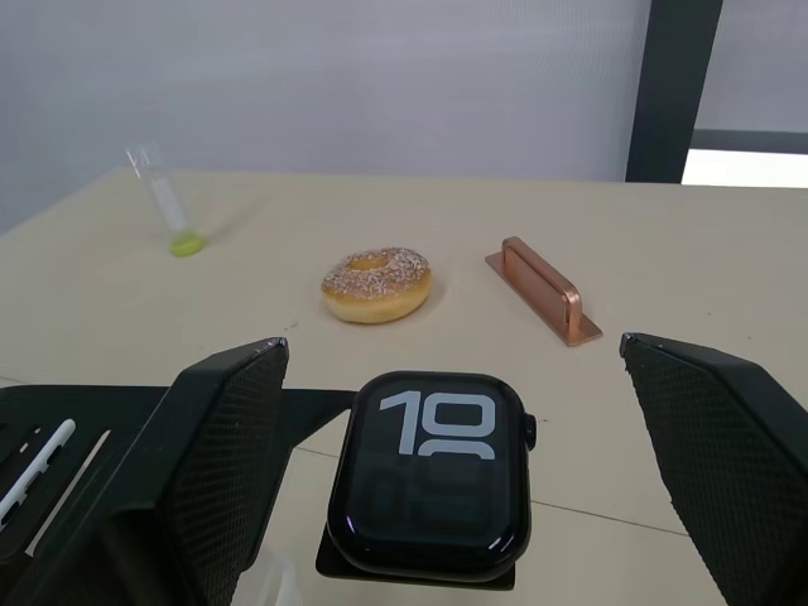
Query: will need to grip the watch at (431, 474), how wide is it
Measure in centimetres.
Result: 3.4
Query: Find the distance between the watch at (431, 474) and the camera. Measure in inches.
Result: 3.4
